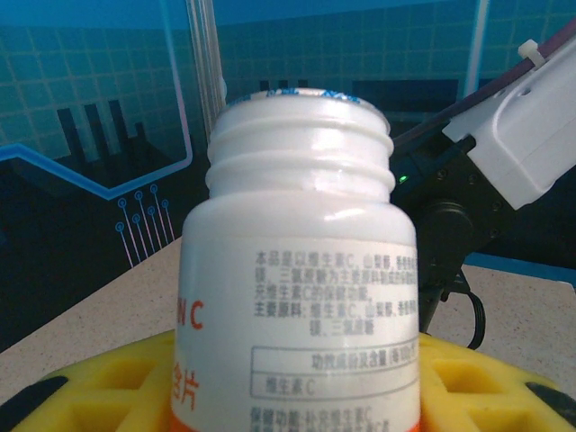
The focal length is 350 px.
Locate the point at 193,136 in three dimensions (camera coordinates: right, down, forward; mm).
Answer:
(-203, -169, 748)

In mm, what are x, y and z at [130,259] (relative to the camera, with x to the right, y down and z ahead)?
(-294, 82, 651)

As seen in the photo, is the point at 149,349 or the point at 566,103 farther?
the point at 566,103

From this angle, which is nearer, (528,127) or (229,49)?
(528,127)

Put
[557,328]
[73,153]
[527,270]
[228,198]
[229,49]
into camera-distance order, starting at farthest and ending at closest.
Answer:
[229,49] > [527,270] > [73,153] > [557,328] > [228,198]

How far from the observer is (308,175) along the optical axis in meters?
0.051

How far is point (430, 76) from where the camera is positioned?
562 millimetres

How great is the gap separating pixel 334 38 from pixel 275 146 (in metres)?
0.634

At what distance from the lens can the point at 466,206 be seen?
203 millimetres

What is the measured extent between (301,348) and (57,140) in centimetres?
58.7

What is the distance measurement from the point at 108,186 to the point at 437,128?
1.767 feet

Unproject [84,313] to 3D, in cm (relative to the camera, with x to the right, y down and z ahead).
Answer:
(-31.8, 15.3, 54.1)

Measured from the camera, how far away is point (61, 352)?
1.541 feet

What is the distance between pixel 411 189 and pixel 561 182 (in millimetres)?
480

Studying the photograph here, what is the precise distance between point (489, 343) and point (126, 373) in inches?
19.07

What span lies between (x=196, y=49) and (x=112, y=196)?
1.116ft

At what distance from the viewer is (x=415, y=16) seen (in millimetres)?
540

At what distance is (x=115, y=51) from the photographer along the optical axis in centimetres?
56.4

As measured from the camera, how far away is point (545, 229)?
56.9 cm

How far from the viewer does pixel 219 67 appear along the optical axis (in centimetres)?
72.7

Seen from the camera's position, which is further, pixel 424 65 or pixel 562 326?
pixel 424 65

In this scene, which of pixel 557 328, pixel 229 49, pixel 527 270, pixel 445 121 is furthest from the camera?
pixel 229 49

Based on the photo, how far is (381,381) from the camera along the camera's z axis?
1.86 inches
